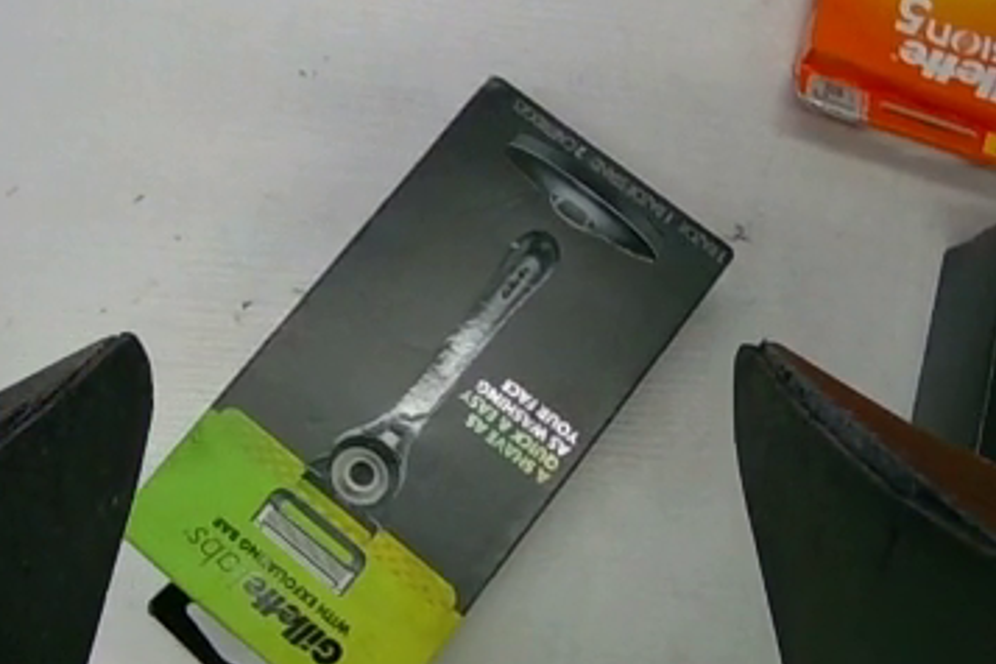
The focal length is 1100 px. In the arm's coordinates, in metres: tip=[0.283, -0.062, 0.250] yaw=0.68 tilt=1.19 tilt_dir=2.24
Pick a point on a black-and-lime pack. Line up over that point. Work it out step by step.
Black-and-lime pack: at (391, 442)
Going straight down, the gripper lands at: (450, 477)
Gap right in the image ≈ -0.017 m
Gap up in the image ≈ 0.010 m
Image right, in the arm's axes = (cos(yaw), sin(yaw)) = (cos(0.68), sin(0.68)) = (0.778, 0.629)
Image up, in the arm's axes = (-sin(yaw), cos(yaw)) = (-0.629, 0.778)
Move = gap right · image right + gap up · image up = -0.017 · (0.778, 0.629) + 0.010 · (-0.629, 0.778) = (-0.020, -0.003) m
New position = tip + move = (0.283, -0.062) + (-0.020, -0.003) = (0.263, -0.065) m
Length of the move = √((-0.020)² + (-0.003)²) = 0.02022 m
Lined up before moving (within 0.02 m)? 0.02022 ≥ 0.02, so no
